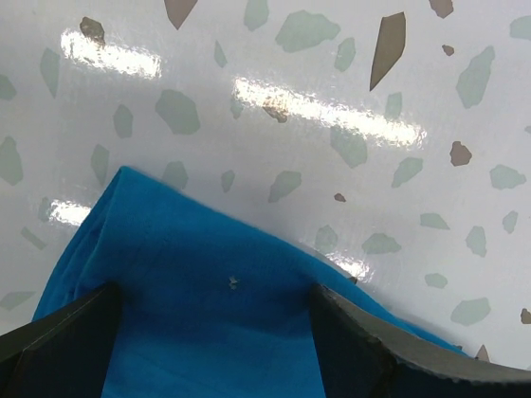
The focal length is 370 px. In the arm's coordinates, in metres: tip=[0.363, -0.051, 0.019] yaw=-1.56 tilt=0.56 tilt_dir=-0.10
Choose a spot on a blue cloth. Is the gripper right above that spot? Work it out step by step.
Blue cloth: pixel (213, 374)
Spot straight below the gripper: (213, 290)
Gap right in the picture ≈ 0.000 m
Gap up in the picture ≈ -0.041 m
Picture right, in the arm's axes = (cos(yaw), sin(yaw)) = (cos(-1.56), sin(-1.56)) = (0.011, -1.000)
Picture up, in the arm's axes = (-sin(yaw), cos(yaw)) = (1.000, 0.011)
Move = gap right × picture right + gap up × picture up = 0.000 × (0.011, -1.000) + (-0.041) × (1.000, 0.011) = (-0.041, 0.000) m
Target = tip + move = (0.363, -0.051) + (-0.041, 0.000) = (0.322, -0.051) m
Distance to move = √((-0.041)² + 0.000²) = 0.041 m
Lined up (within 0.02 m)? 0.041 ≥ 0.02, so no
